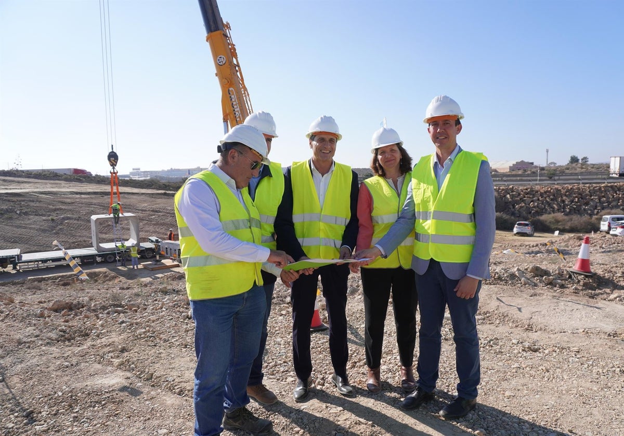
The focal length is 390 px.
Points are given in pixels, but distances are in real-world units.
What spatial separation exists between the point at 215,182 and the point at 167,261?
13518 millimetres

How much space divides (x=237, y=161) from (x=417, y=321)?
364 cm

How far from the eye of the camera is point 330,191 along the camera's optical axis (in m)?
3.49

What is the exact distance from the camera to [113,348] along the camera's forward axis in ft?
15.2

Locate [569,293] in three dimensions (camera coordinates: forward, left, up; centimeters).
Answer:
(651, -428, -125)

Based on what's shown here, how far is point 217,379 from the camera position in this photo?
266cm

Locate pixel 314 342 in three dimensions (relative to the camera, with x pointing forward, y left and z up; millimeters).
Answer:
(4738, -28, -1513)

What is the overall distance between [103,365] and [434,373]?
3.40m

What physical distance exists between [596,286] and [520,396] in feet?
15.4

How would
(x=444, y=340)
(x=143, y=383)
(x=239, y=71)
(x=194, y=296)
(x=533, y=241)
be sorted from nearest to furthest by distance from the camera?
(x=194, y=296)
(x=143, y=383)
(x=444, y=340)
(x=239, y=71)
(x=533, y=241)

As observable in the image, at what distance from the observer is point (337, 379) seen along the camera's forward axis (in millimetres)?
3584

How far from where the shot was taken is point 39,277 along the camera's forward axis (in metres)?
12.7

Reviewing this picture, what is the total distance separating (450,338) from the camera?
4641 mm

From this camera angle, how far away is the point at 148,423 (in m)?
3.15

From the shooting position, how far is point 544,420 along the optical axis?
120 inches

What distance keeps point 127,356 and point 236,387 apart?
77.6 inches

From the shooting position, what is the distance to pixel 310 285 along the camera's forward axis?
3439 millimetres

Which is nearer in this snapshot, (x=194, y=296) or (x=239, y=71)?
(x=194, y=296)

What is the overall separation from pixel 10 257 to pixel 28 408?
1277cm

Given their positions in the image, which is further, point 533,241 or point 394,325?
point 533,241

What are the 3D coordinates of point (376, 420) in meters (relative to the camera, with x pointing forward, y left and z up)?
(3.05, -0.50, -1.58)

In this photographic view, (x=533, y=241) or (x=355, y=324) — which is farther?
(x=533, y=241)

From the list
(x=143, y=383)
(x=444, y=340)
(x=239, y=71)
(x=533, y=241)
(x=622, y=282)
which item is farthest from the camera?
(x=533, y=241)
